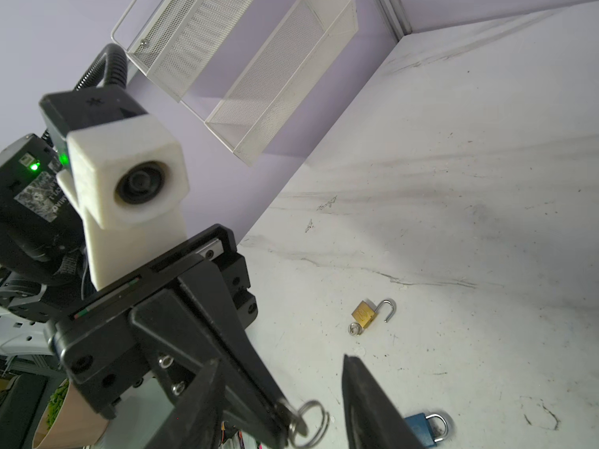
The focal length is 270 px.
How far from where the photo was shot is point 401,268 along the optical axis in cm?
36.7

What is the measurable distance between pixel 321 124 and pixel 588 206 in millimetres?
520

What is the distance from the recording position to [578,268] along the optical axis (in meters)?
0.261

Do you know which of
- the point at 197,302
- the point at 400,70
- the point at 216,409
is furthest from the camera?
the point at 400,70

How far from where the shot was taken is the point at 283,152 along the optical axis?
67.5 centimetres

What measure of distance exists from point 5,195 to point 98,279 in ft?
0.228

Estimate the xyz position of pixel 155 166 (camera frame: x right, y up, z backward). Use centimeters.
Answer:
(-5.4, 2.0, -9.4)

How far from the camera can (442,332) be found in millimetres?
302

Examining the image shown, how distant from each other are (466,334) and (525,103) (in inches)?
11.69

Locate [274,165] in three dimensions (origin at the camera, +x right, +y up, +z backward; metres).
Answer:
(-0.068, 0.143, -0.678)

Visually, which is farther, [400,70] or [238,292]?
[400,70]

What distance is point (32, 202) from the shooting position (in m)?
0.136

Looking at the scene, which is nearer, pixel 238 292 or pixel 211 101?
pixel 238 292

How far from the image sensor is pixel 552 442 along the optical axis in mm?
222

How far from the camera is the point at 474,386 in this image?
0.868 ft

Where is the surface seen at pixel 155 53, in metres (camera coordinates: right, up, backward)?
(-0.265, 0.293, -0.462)

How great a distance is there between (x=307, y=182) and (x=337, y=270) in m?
0.240

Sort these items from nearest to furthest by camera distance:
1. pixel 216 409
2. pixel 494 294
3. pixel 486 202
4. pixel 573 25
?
pixel 216 409, pixel 494 294, pixel 486 202, pixel 573 25

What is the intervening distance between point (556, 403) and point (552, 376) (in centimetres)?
1.8

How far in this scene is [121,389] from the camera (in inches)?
5.15

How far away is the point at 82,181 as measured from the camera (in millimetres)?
83

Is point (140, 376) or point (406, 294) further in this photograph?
point (406, 294)

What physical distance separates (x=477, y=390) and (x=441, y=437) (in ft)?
0.170
